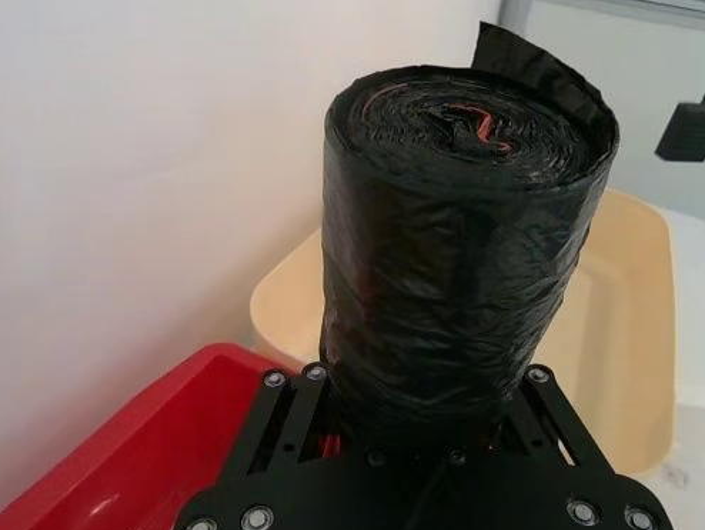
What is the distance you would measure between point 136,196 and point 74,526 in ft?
0.479

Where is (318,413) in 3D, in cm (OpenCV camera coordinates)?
(-0.8, 3.6, 13.8)

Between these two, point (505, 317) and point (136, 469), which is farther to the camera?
point (136, 469)

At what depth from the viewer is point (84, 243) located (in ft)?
0.842

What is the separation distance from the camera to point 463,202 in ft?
0.269

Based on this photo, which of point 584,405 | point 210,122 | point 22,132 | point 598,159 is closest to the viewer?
point 598,159

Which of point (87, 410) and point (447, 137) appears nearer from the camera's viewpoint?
point (447, 137)

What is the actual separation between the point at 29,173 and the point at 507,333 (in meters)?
0.199

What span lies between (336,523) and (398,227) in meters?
0.056

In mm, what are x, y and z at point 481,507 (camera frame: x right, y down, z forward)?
(25, 46, 105)

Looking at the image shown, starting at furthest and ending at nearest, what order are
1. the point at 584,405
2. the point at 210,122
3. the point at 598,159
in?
the point at 584,405 → the point at 210,122 → the point at 598,159

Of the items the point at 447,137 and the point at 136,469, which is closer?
the point at 447,137

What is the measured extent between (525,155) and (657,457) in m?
0.241

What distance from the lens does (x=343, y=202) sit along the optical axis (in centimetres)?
9.6

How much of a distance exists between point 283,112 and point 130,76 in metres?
0.135

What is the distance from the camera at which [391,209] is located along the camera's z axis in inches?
3.44

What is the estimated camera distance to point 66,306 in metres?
0.259

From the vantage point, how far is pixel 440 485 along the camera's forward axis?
110 mm

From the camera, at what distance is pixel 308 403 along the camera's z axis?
0.453 feet

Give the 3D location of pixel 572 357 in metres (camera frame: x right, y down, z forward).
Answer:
(0.172, 0.072, 0.426)

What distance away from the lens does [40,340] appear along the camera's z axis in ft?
0.827

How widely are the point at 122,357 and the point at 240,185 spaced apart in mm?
123

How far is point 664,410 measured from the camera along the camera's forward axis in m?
0.301
